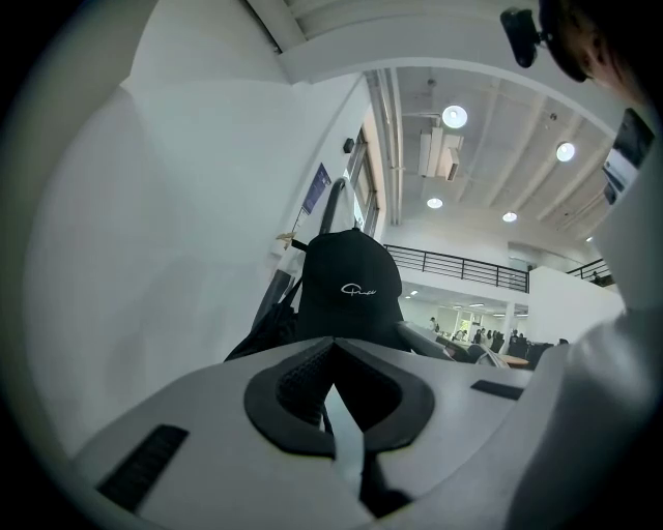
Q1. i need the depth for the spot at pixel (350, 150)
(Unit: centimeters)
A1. 152.8 cm from the camera.

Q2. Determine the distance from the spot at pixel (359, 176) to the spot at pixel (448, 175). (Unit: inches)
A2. It's about 90.4 in.

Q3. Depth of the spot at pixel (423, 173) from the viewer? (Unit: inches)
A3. Close to 153.4 in.

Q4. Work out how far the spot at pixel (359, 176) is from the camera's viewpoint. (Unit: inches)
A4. 136.5 in, roughly.

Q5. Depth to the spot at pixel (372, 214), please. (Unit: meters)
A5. The camera is 4.906 m from the spot at pixel (372, 214).

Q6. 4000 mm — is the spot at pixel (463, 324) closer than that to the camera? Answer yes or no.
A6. No

